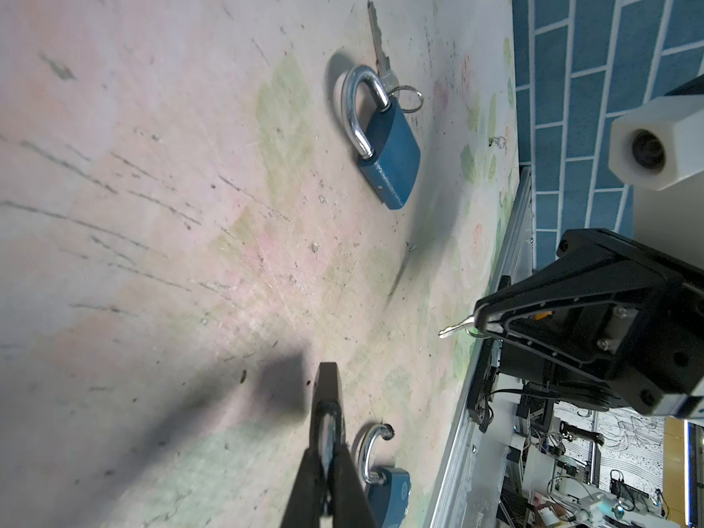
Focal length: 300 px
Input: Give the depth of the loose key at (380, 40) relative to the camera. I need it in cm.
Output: Estimated at 15.7 cm.
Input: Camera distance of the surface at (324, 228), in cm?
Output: Estimated at 13.2 cm.
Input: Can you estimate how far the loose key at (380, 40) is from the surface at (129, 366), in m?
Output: Around 0.169 m, point to point.
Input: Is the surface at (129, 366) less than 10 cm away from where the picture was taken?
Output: yes
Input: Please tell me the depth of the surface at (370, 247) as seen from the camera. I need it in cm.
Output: Depth: 16.5 cm.
